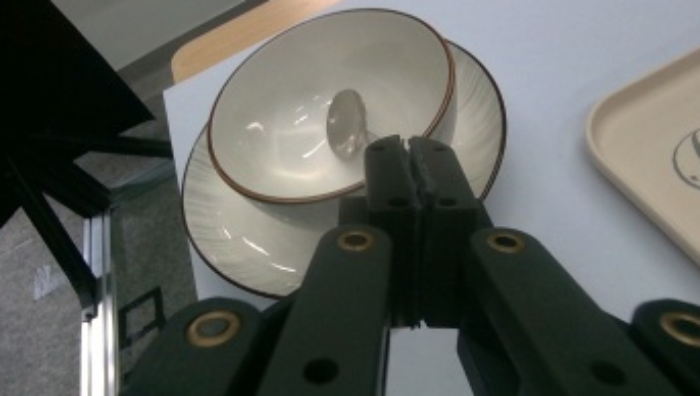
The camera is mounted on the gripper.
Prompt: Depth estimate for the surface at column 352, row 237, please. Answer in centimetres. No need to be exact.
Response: roughly 8 centimeters

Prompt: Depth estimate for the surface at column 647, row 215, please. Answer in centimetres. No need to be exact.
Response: roughly 19 centimeters

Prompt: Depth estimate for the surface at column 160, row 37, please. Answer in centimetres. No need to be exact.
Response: roughly 158 centimeters

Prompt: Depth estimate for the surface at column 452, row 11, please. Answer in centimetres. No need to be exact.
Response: roughly 31 centimeters

